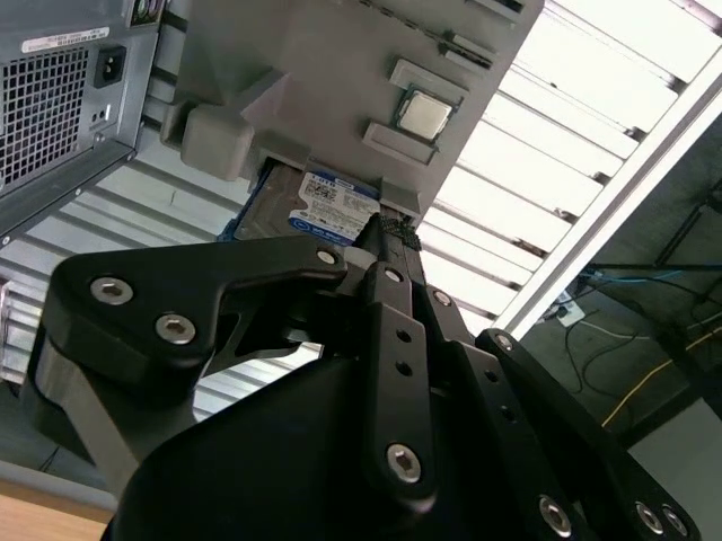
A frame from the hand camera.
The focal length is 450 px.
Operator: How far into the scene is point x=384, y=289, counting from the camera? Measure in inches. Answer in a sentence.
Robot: The distance from the camera to point x=384, y=289 is 4 inches.
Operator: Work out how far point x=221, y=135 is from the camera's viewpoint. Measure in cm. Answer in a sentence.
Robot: Looking through the camera, point x=221, y=135 is about 21 centimeters away.
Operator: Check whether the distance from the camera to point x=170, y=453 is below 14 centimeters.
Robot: Yes
